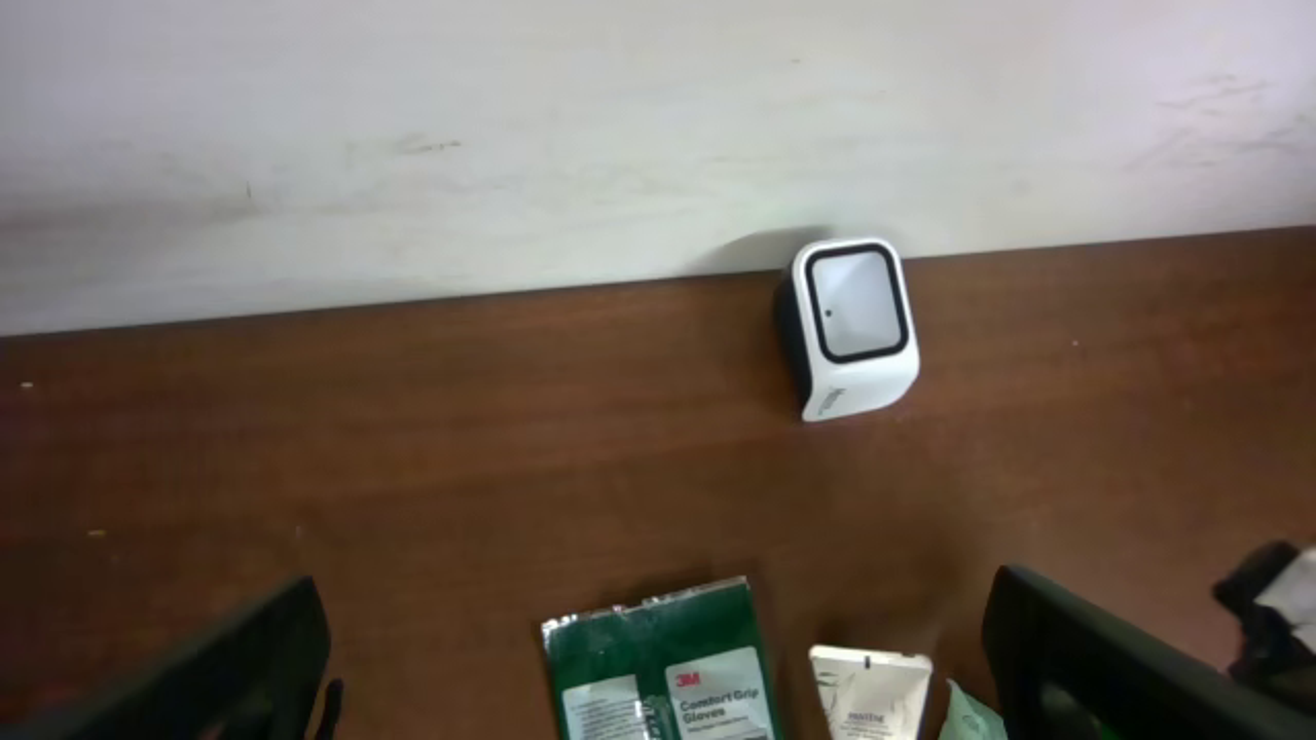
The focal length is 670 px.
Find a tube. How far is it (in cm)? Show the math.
Pixel: (868, 689)
Edges: (817, 690), (923, 701)
Size in pixels = sqrt((923 - 817)^2 + (701 - 690)^2) = 107 px
Actual size: about 6.6 cm
Depth = focal length * actual size / size in pixels = 670 * 6.6 / 107 = 41.3 cm
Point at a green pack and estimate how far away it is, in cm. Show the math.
Pixel: (659, 669)
Edges: (553, 701), (766, 656)
Size in pixels = sqrt((766 - 553)^2 + (701 - 656)^2) = 218 px
Actual size: about 14.3 cm
Depth = focal length * actual size / size in pixels = 670 * 14.3 / 218 = 43.9 cm
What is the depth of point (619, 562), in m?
0.481
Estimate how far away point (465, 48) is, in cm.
33.1
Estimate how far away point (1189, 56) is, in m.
0.424
